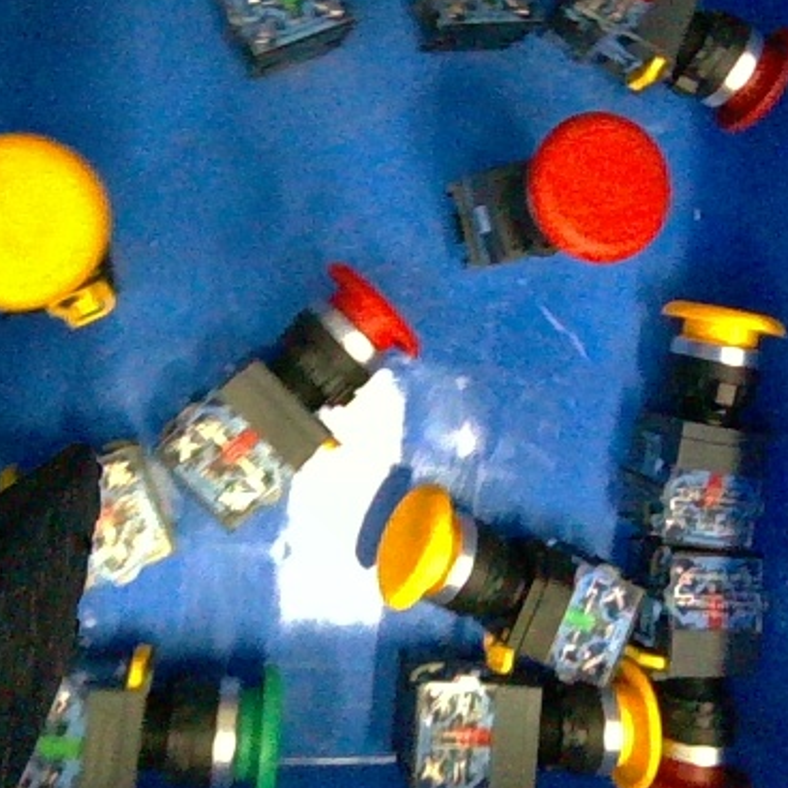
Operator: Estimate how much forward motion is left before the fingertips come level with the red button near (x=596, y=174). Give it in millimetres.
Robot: Something like 127 mm.
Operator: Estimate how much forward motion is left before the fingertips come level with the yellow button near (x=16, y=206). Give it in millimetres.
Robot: Something like 93 mm.
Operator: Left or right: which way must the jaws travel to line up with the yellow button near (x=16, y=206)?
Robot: Left, judging by the image.
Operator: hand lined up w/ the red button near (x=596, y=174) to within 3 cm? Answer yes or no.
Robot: no
